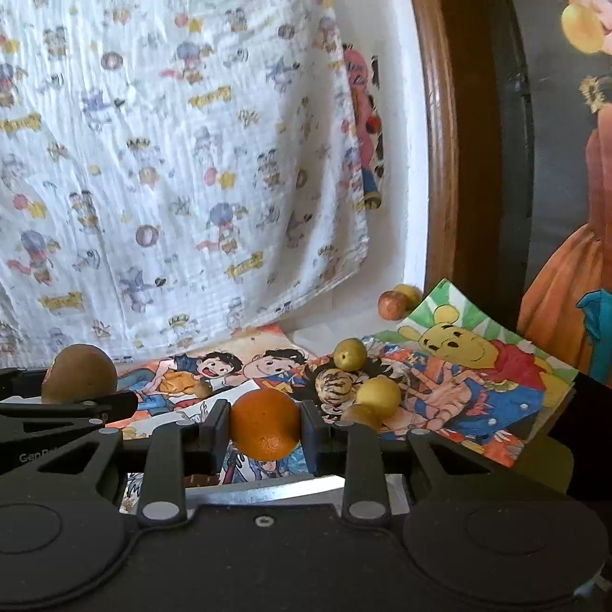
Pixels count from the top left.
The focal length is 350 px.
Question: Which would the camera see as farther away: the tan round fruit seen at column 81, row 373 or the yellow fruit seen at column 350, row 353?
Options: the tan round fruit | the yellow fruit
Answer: the yellow fruit

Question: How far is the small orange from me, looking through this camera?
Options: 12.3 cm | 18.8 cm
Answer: 12.3 cm

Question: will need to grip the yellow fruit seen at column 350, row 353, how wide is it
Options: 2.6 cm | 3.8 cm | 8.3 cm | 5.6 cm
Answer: 5.6 cm

